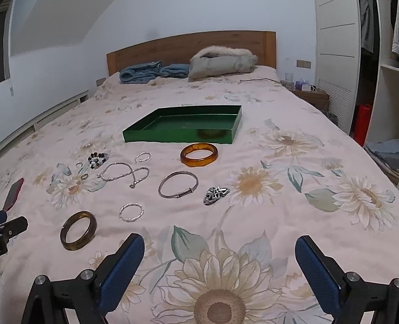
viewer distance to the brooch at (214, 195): 28.0 centimeters.
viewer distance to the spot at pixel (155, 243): 21.9 centimeters.
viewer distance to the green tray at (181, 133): 43.9 centimeters.
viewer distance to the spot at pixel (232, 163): 34.4 centimeters.
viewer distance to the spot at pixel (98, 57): 185.5 centimeters.
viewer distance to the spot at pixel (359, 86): 96.3 centimeters.
